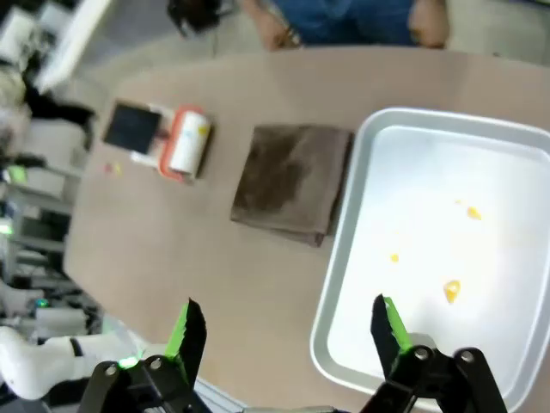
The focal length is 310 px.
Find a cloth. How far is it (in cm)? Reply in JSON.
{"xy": [290, 180], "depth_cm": 45.1}
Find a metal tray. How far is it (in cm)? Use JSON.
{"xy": [448, 195], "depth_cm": 35.0}
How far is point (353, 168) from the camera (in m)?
0.388
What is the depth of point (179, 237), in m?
0.549
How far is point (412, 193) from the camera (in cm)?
37.2
